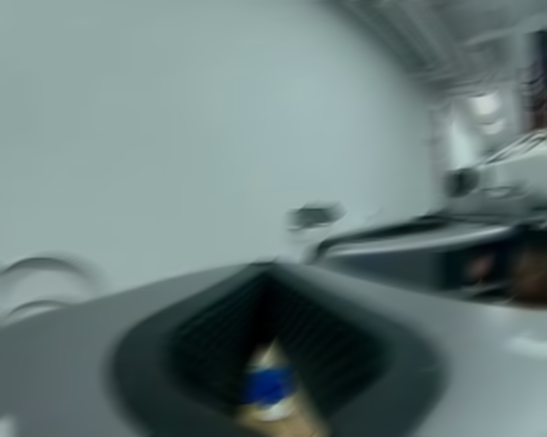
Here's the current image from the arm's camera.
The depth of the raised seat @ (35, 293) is 55.6cm.
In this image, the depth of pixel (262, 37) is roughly 117.5cm.
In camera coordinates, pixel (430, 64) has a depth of 257.7cm.
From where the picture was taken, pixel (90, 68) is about 71.2cm away.
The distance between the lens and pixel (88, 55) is 69.7cm.
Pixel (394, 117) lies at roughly 228.2cm from the camera.
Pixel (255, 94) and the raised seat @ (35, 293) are 111.4cm apart.
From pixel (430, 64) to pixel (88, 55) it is 331.0cm.
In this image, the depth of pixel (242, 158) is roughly 119.4cm.
